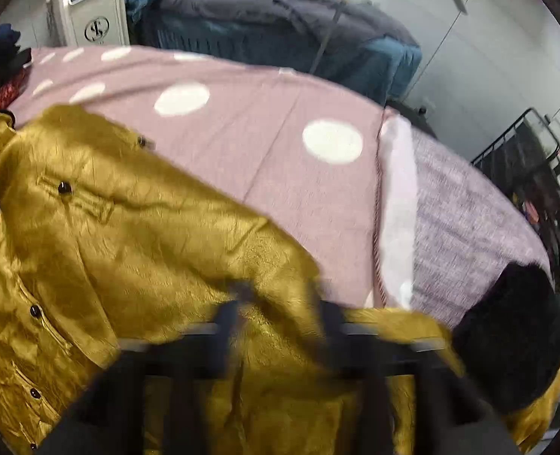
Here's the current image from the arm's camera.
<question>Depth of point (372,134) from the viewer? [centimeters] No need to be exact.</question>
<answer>26 centimeters</answer>
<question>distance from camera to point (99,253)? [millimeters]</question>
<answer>138 millimeters</answer>
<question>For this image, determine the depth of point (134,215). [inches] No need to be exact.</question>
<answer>6 inches</answer>
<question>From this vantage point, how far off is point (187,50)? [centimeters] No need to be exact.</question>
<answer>78 centimeters</answer>
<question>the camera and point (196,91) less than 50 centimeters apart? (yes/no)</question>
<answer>yes</answer>
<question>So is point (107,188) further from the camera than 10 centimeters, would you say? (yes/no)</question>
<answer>yes</answer>
